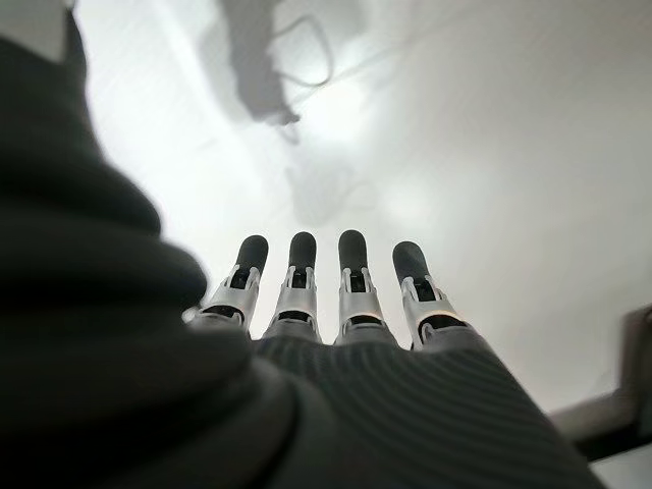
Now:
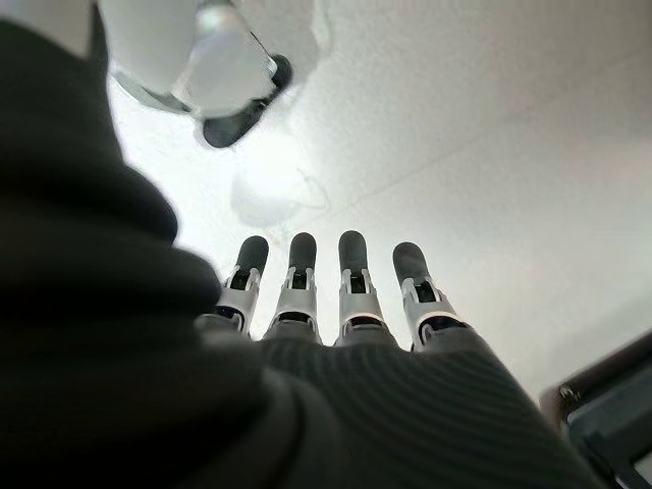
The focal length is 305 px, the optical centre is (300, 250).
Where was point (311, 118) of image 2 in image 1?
out of view
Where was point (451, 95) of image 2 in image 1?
out of view
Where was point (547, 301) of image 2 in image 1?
out of view
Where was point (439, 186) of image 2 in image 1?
[556, 23]
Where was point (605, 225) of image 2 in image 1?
out of view
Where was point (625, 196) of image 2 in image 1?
out of view
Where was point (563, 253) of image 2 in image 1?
out of view
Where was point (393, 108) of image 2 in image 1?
out of view
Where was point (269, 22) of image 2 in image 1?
out of view
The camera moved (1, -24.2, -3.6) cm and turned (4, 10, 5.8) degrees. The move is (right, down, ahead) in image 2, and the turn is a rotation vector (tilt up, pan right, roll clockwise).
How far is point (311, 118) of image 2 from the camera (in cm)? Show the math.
In image 1: out of view, so can't triangulate
Depth by eye ≈ 52.2 cm
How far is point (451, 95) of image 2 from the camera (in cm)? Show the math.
In image 1: out of view, so can't triangulate
Depth by eye ≈ 54.4 cm
